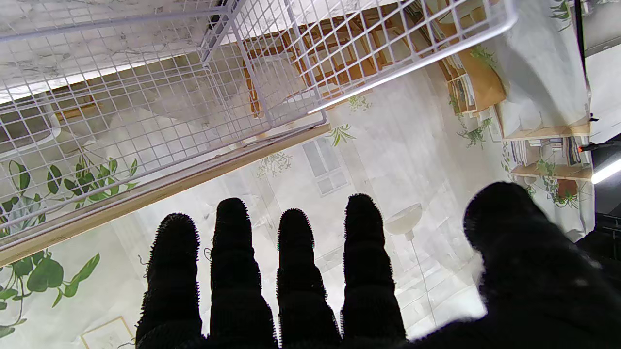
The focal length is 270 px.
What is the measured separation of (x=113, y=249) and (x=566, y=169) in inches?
63.87

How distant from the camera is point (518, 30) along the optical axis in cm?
101.7

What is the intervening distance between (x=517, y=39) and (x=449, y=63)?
0.40 metres

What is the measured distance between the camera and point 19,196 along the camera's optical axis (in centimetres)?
54.0

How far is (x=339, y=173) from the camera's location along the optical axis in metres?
0.73

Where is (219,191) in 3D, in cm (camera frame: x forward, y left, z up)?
(64.4, 20.5, -3.5)

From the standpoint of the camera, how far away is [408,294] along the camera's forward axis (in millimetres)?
774

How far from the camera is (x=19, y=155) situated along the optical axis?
1.777ft

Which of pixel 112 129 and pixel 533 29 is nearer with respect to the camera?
pixel 112 129

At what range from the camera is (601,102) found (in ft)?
6.25

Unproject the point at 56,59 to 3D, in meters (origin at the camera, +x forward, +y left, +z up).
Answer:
(0.310, 0.294, 0.141)

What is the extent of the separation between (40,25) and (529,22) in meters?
1.43

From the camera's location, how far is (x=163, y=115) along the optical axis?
61.3 centimetres

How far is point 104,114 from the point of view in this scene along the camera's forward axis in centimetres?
58.2

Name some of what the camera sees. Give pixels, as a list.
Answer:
- mesh drawer (146, 87)

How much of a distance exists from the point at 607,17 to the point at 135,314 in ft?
11.14

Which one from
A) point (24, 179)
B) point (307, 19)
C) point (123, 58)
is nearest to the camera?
point (123, 58)

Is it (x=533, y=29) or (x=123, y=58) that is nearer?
(x=123, y=58)
